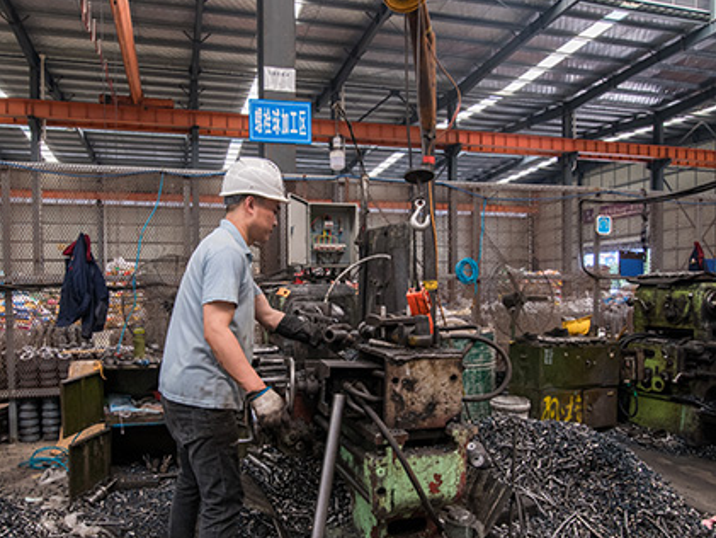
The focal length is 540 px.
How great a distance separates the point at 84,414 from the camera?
4.19 metres

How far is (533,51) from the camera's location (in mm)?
12075

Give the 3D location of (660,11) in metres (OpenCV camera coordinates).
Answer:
(5.52, -4.69, 10.75)

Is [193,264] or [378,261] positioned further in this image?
[378,261]

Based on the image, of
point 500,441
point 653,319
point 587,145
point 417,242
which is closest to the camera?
point 417,242

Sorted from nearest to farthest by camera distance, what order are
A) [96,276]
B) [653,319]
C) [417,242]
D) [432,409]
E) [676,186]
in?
[432,409]
[417,242]
[96,276]
[653,319]
[676,186]

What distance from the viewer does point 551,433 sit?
3.88 metres

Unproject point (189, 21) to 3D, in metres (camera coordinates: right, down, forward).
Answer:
(-3.10, -4.47, 9.92)

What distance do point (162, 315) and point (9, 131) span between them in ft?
39.6

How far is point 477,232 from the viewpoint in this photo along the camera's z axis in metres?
7.86

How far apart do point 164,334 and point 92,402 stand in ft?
3.65

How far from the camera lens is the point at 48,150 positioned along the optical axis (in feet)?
51.2

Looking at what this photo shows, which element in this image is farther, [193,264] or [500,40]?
[500,40]

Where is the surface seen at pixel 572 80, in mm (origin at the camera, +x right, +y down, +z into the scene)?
(5164, -4519, 13929)

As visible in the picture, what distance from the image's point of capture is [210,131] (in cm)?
1136

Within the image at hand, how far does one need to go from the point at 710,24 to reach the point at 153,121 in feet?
36.4

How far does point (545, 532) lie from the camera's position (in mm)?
2900

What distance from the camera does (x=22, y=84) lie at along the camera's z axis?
12.0m

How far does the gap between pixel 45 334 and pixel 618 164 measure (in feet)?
70.6

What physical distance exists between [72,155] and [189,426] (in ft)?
54.8

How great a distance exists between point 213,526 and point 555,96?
1501 centimetres

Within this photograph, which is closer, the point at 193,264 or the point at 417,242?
the point at 193,264

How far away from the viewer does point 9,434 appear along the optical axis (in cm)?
495
